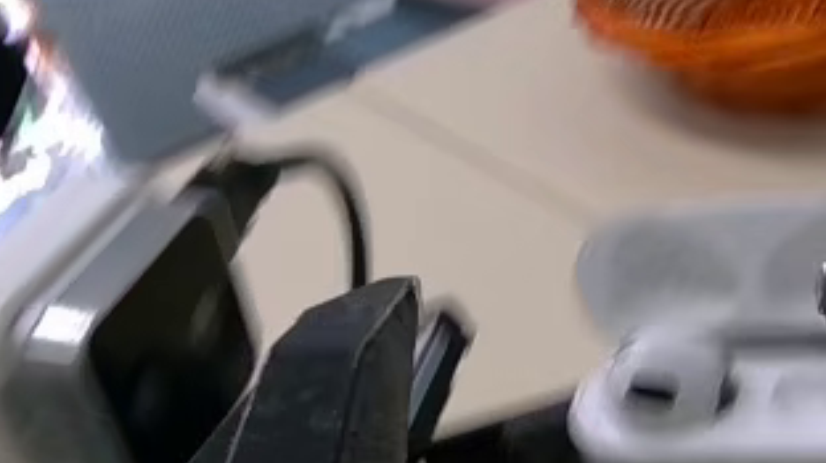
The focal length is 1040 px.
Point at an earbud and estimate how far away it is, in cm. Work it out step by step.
Location: (673, 377)
Opposite edges: (610, 378), (732, 378)
Size in pixels = 732 - 610 = 122 px
Real size: about 1.8 cm
Distance from the camera = focal length * real size / size in pixels = 1040 * 1.8 / 122 = 15.3 cm
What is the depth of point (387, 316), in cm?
8.6
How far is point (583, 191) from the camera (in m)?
0.519
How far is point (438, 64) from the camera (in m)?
0.704
